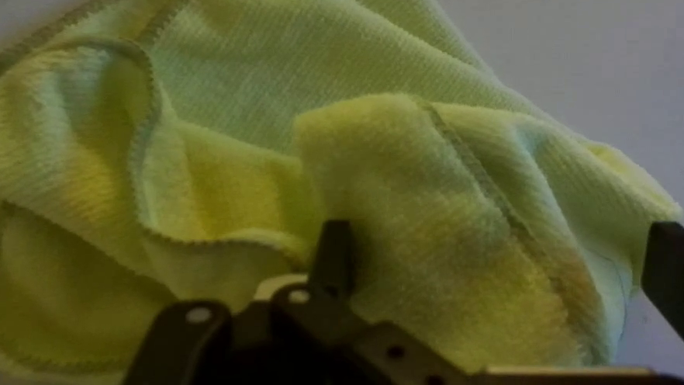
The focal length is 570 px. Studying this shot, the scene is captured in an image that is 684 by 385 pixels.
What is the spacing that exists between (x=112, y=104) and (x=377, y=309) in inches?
3.96

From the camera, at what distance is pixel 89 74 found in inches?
6.87

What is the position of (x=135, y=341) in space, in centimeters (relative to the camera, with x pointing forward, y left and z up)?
(17.9, 6.1, -4.4)

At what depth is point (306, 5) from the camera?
0.196 meters

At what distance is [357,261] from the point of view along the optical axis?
0.507ft

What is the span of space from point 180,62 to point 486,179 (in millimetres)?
109

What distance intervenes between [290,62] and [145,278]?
0.085m

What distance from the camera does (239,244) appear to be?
0.493ft

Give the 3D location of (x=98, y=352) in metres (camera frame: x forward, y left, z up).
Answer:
(0.178, 0.071, -0.047)

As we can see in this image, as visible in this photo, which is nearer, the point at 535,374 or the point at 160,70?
the point at 535,374

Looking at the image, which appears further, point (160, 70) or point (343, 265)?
point (160, 70)

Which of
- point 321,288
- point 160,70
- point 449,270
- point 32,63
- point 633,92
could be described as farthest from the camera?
point 633,92

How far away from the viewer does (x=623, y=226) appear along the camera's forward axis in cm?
16.7

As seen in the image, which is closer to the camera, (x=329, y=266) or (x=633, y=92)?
(x=329, y=266)

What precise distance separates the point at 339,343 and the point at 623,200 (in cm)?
11.0

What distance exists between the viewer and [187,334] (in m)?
0.106

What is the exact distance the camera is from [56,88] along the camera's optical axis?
170 millimetres

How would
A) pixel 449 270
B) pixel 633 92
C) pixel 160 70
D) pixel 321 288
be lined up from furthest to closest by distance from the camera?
pixel 633 92 → pixel 160 70 → pixel 449 270 → pixel 321 288

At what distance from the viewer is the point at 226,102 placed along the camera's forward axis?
0.645ft

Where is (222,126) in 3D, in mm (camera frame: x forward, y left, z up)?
(194, 40, 22)

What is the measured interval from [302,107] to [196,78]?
37 mm

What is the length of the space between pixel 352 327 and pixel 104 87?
4.66 inches

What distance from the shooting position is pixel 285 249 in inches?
5.99
